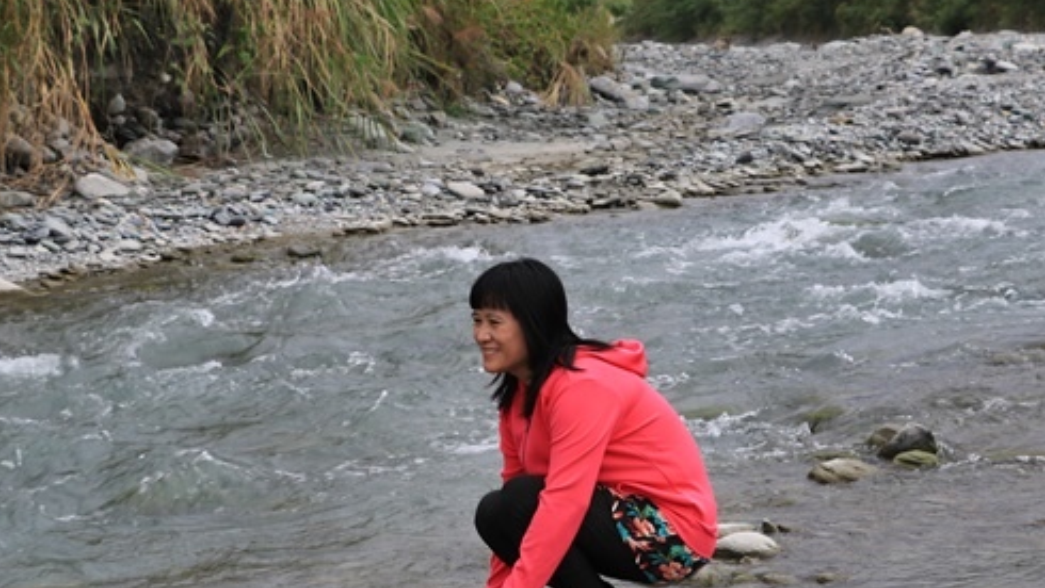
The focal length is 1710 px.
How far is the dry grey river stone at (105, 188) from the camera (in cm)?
1057.8
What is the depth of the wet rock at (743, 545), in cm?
481.6
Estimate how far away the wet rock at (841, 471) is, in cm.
556.2
